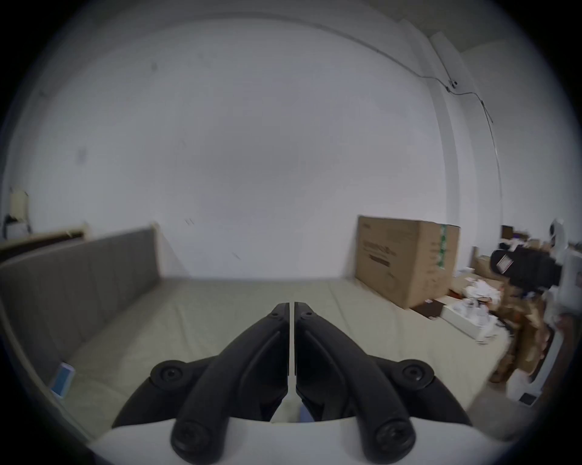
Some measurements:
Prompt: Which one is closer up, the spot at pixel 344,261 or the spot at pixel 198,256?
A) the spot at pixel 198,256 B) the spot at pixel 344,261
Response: A) the spot at pixel 198,256

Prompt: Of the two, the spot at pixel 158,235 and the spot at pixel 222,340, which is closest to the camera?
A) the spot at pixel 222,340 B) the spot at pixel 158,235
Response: A) the spot at pixel 222,340

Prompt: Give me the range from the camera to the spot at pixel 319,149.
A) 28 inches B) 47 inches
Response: B) 47 inches

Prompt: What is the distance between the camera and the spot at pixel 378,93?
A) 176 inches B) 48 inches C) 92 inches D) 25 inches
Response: B) 48 inches

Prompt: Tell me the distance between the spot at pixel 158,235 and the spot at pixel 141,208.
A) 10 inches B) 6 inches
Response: A) 10 inches

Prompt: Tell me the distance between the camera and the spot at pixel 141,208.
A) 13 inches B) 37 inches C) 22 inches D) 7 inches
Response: B) 37 inches

